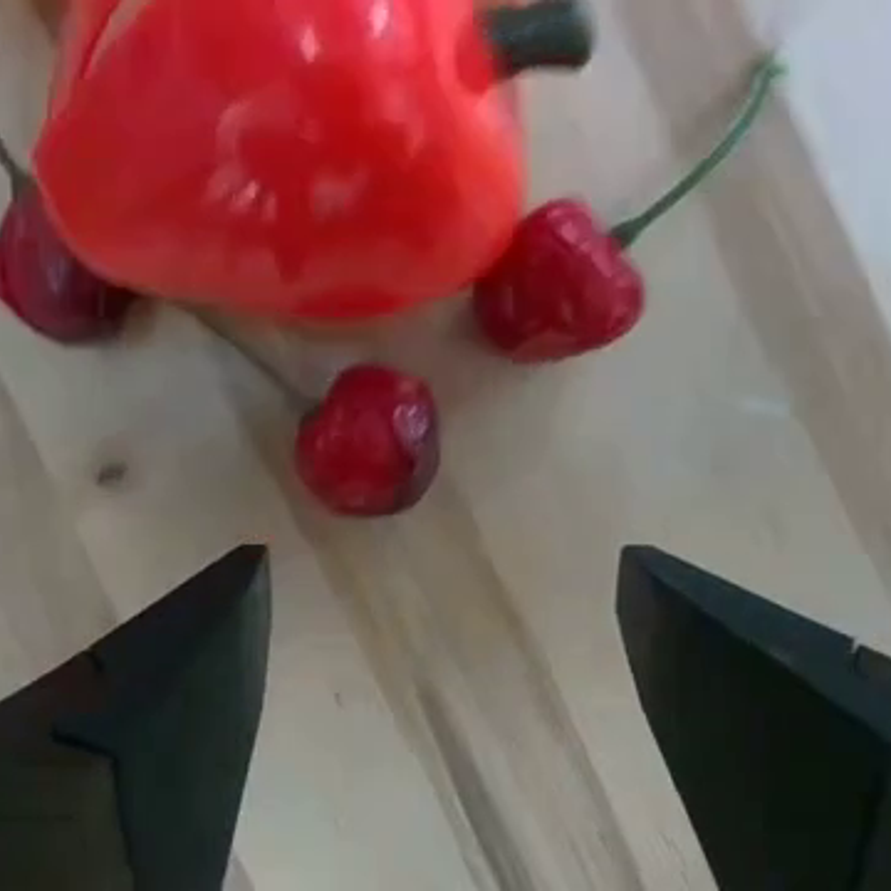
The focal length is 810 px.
<question>Judging by the image, how wide do you think the red fruit seen at (x=370, y=434) is? Give it in centimeters. Digits only.</question>
<answer>1.9</answer>
<question>Say which is nearer to the lens: the red pepper seen at (x=280, y=169) or the dark stem seen at (x=770, y=70).</question>
<answer>red pepper</answer>
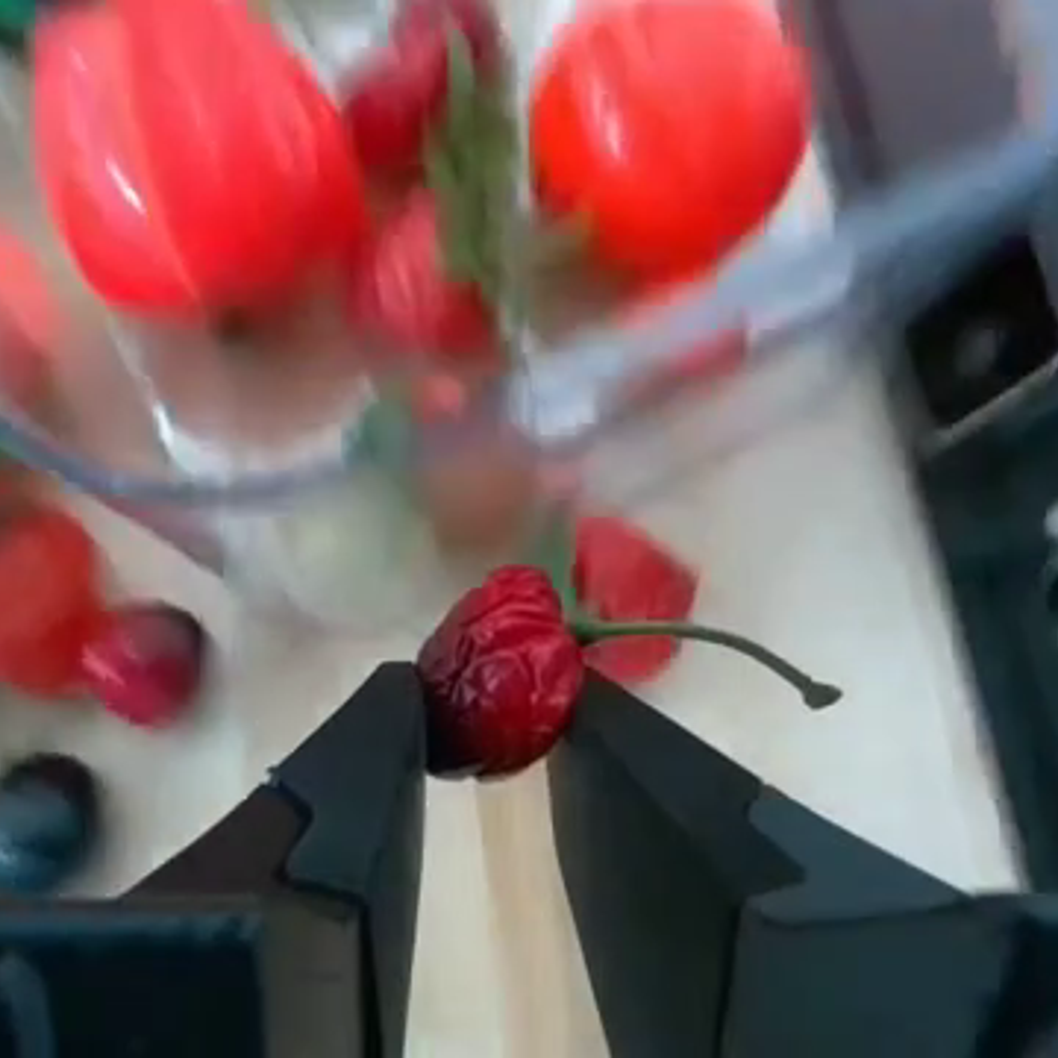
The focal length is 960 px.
<question>Judging by the image, how wide do you think the small red berry seen at (x=142, y=650) is? Give it in centimeters. Digits only.</question>
<answer>2.1</answer>
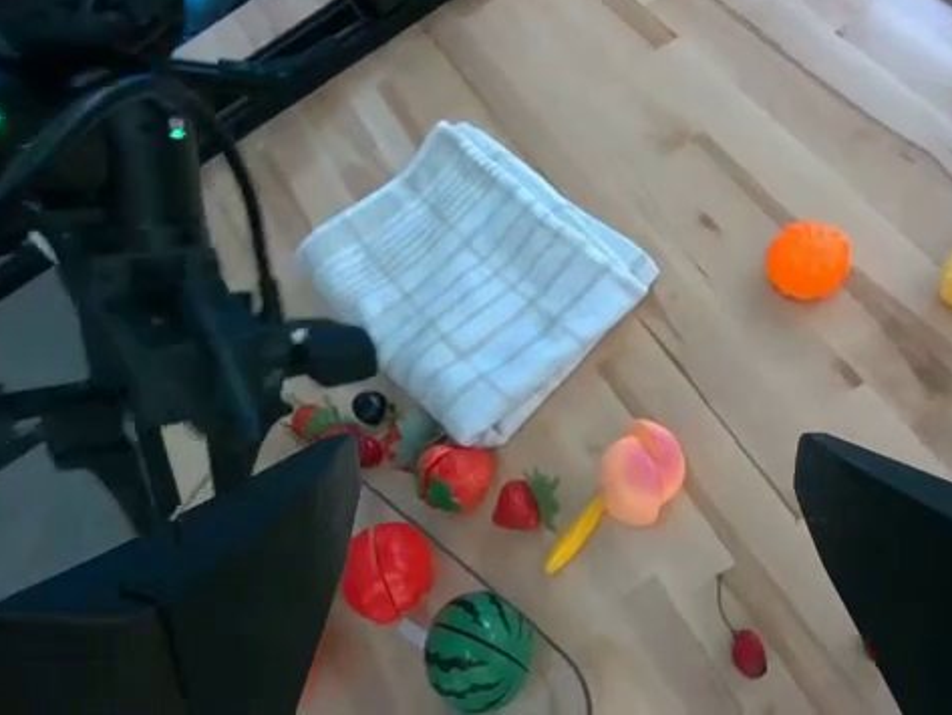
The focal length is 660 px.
<question>Judging by the image, how wide do you think the pink peach seen at (x=643, y=464) is? Give it in centimeters. Digits only.</question>
<answer>4.6</answer>
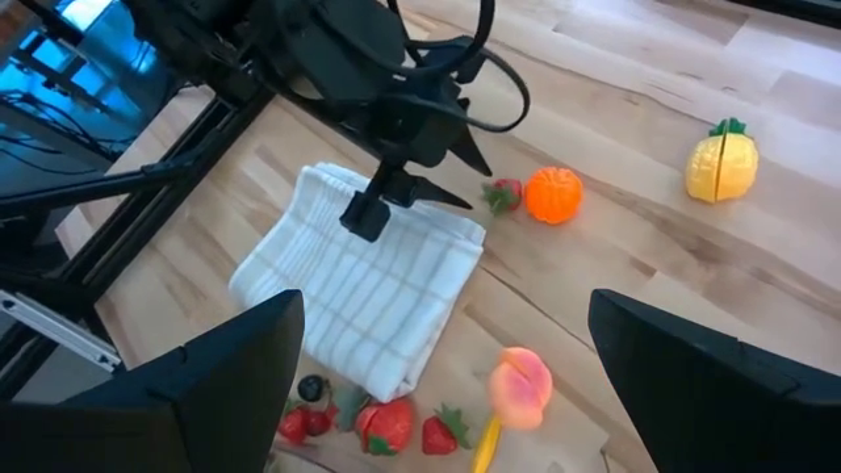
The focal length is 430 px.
<question>Judging by the image, how wide do you think the peach seen at (x=521, y=376) is? Give it in centimeters. Digits only.</question>
<answer>4.6</answer>
